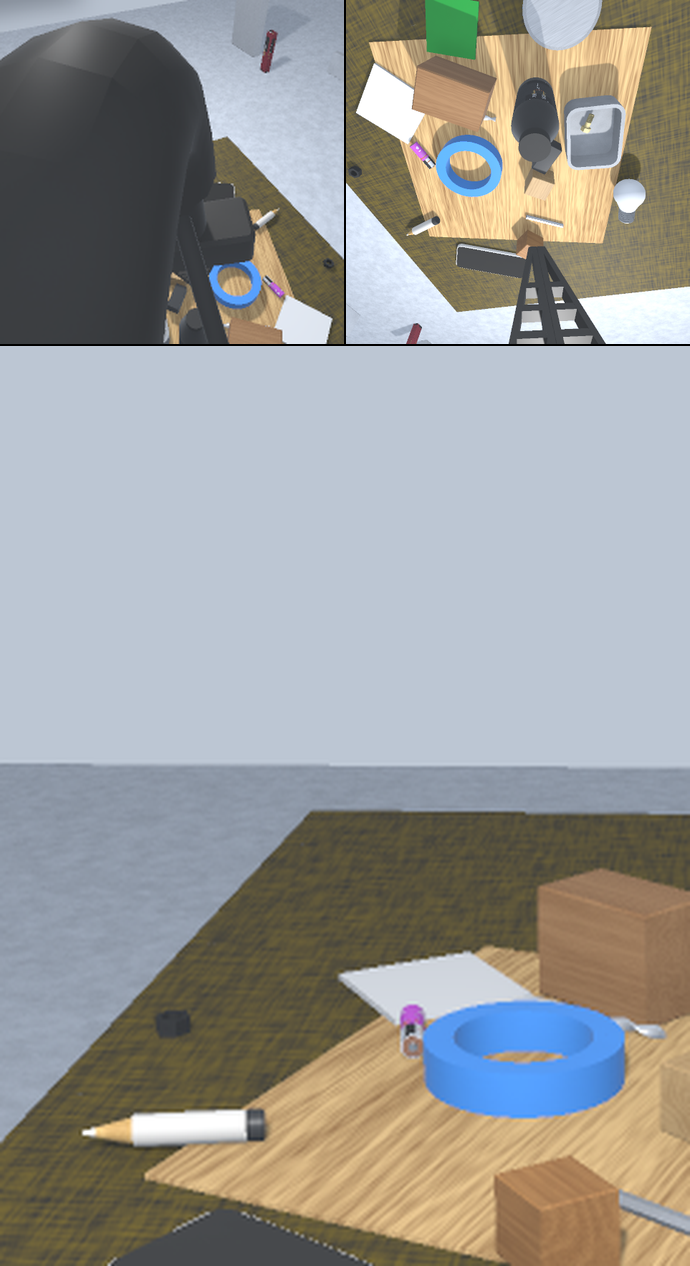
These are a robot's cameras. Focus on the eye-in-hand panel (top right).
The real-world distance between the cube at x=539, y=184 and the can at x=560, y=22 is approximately 22.3cm.
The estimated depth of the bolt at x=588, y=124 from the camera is 37.3cm.
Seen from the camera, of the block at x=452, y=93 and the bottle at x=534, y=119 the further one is the block.
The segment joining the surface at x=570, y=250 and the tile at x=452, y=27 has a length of 46.2cm.
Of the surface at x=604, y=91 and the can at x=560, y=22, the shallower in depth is the can at x=560, y=22.
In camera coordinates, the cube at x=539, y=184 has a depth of 40.7cm.
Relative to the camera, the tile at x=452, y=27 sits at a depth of 32.0cm.
